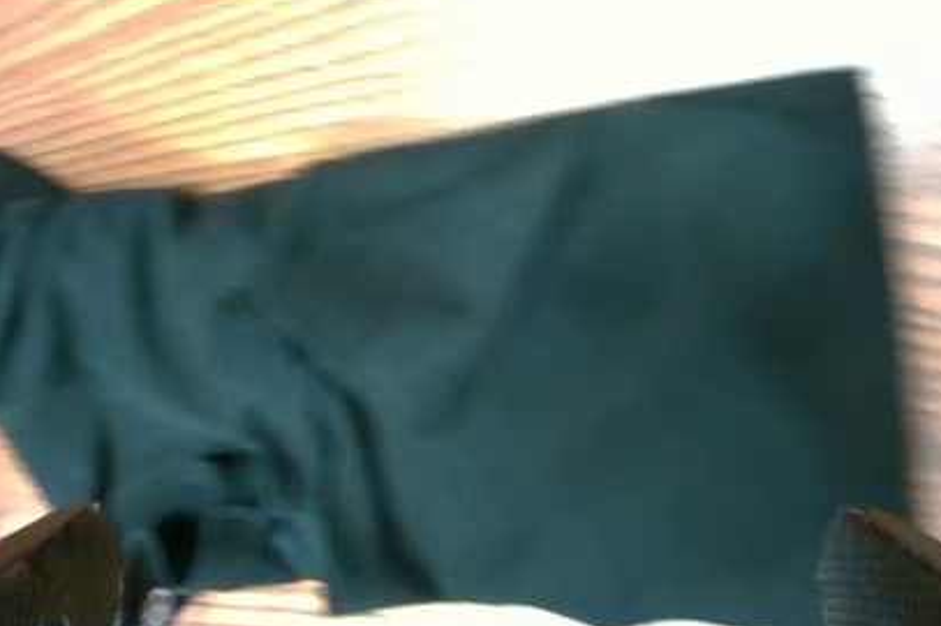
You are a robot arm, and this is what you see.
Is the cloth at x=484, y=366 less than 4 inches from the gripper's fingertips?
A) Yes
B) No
B
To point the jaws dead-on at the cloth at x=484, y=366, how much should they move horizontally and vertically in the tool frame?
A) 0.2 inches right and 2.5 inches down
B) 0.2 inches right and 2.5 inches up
A
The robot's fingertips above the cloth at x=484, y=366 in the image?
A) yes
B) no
B
